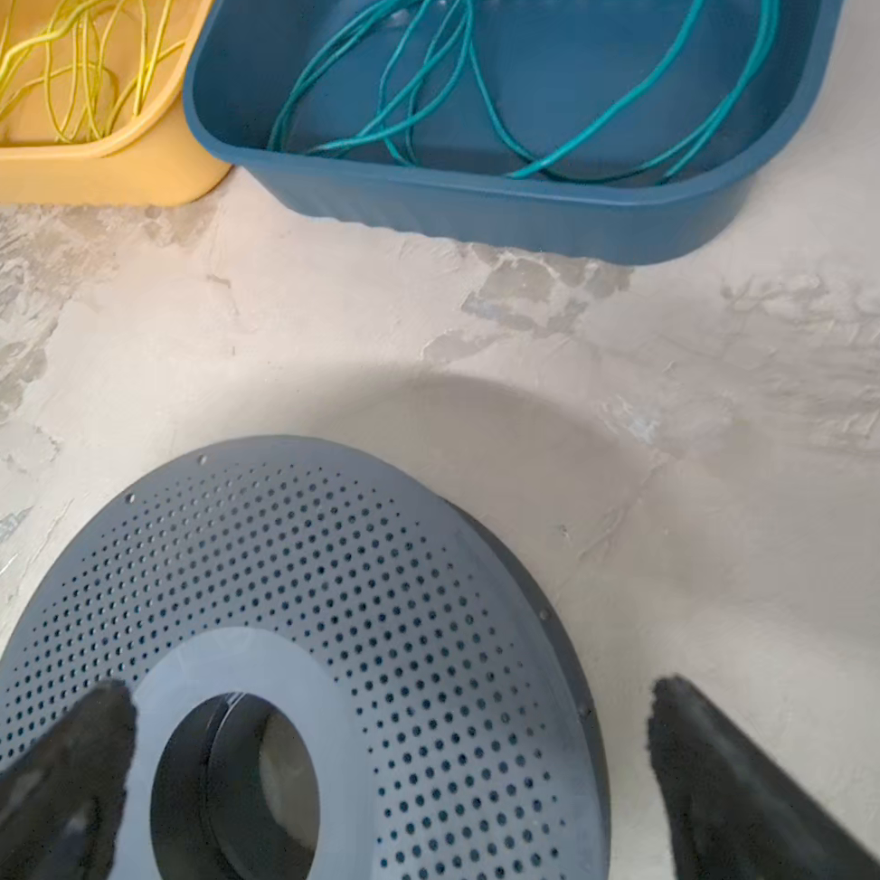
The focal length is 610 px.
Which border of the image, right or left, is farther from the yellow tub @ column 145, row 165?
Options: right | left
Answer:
right
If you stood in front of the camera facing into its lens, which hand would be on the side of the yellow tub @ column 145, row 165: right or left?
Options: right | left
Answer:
right
